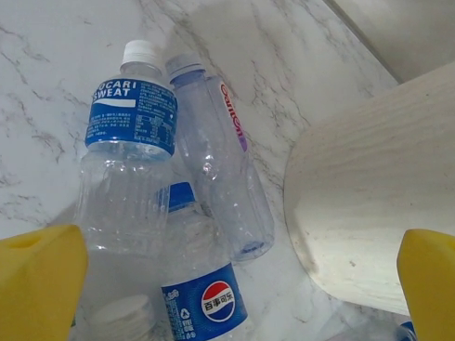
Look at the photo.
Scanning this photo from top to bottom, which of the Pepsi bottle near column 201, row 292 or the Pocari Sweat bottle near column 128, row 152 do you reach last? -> The Pepsi bottle
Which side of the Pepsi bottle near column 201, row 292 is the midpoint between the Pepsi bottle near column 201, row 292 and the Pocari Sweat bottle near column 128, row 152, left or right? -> Left
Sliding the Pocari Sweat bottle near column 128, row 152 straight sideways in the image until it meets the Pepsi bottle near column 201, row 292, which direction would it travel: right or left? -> Right
